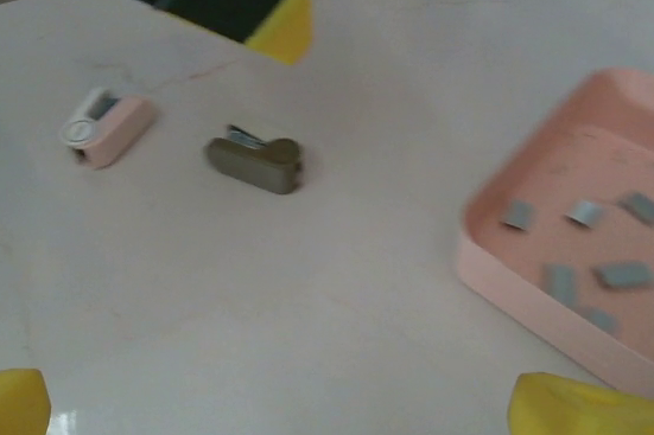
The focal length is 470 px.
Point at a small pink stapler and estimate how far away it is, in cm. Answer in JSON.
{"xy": [109, 130], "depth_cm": 32.0}
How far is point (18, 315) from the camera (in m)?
0.27
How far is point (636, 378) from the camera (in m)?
0.20
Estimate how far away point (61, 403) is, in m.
0.24
